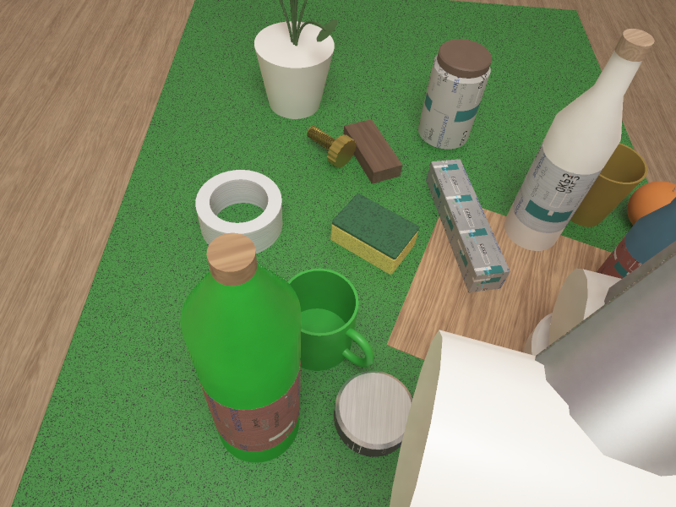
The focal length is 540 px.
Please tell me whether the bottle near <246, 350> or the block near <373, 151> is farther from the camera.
block
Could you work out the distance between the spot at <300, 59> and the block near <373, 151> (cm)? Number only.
17.2
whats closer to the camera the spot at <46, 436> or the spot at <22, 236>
spot at <46, 436>
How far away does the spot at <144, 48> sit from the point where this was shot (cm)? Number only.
229.1
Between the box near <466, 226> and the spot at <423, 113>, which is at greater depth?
spot at <423, 113>
